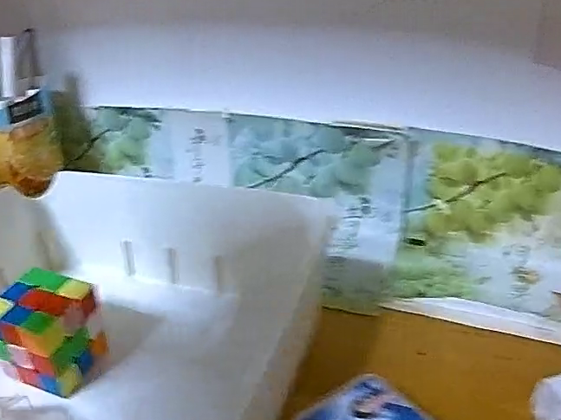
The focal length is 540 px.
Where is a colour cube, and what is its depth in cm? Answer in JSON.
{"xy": [42, 326], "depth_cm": 29.5}
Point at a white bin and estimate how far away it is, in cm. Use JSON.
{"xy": [205, 279], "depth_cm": 39.1}
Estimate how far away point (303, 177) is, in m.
0.45
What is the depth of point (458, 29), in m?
0.32
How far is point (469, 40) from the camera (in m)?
0.32
